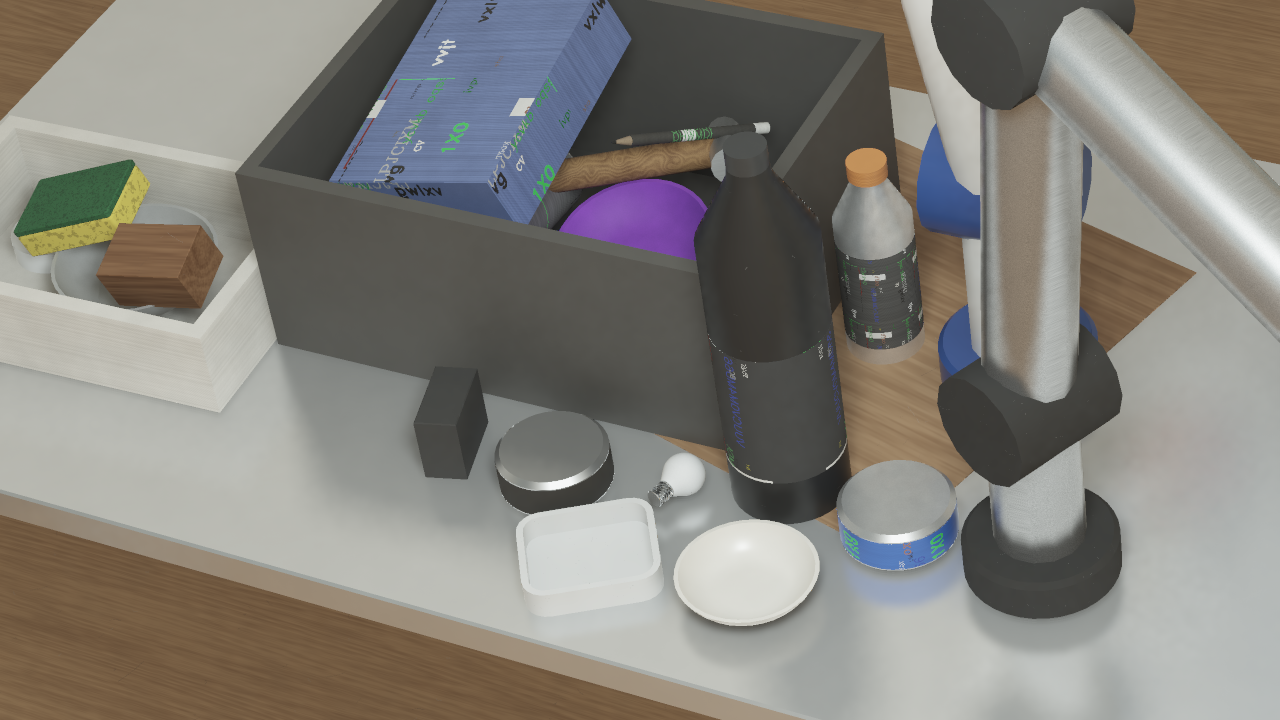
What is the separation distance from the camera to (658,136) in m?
2.810

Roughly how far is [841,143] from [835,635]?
40.7cm

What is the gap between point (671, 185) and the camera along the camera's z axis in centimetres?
284.8

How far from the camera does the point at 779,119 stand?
2910 mm

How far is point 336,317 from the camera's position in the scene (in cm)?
284.8

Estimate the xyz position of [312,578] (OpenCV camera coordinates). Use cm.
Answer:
(-23.7, 15.8, 269.9)

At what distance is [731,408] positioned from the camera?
262.2 cm

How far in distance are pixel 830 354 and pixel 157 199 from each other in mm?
677

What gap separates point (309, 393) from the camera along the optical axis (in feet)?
9.363

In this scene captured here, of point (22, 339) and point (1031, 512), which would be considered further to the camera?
point (22, 339)

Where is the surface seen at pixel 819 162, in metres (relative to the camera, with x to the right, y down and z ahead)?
(0.133, -0.146, 2.758)

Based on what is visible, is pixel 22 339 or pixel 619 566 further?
pixel 22 339

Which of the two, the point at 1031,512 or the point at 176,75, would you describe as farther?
the point at 176,75

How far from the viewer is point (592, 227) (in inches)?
112.71

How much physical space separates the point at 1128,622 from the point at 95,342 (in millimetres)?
833

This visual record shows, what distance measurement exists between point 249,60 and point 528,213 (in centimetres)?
52.5

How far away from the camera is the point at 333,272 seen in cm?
281.4
